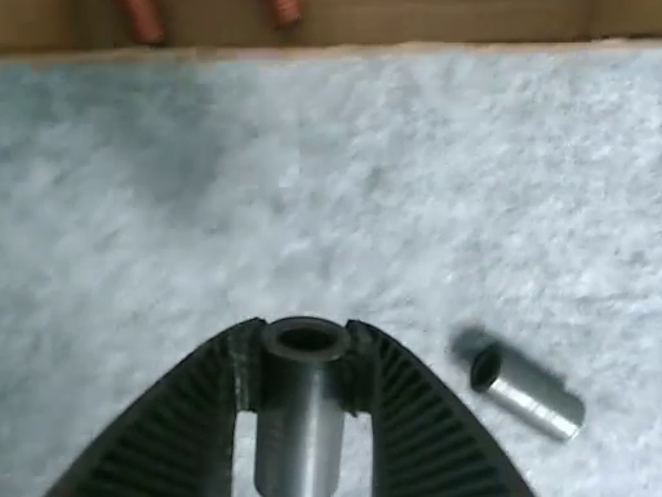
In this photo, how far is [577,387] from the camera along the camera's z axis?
0.636 ft

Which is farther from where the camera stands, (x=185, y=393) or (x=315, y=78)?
(x=315, y=78)

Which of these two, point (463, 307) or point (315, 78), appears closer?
point (315, 78)

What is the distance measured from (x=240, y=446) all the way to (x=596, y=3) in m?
0.174

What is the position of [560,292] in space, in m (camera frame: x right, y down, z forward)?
(0.072, 0.014, 0.183)

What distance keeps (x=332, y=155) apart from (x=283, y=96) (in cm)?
2.2

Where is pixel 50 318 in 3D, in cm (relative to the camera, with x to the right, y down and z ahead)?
(-8.9, 2.2, 18.8)

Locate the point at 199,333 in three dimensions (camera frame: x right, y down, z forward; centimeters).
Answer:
(-4.2, 2.7, 18.9)

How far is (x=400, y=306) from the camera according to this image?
0.607 feet

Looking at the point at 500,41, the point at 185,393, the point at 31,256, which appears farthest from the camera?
the point at 31,256

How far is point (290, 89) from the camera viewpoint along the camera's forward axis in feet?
0.533

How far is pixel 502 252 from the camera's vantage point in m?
0.178

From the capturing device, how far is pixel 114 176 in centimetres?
17.2

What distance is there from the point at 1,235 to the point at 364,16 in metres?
0.126

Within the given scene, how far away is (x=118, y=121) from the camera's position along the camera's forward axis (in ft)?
0.546

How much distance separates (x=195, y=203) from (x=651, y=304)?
0.145 meters

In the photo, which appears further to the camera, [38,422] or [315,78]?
[38,422]

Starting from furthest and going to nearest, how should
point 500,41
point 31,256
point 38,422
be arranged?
point 38,422, point 31,256, point 500,41

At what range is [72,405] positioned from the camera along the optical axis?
19.9 centimetres

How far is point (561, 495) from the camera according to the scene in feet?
0.687

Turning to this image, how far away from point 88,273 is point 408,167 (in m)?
0.104

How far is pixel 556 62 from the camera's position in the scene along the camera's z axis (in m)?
0.159

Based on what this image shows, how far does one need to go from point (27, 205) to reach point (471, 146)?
13.3 cm
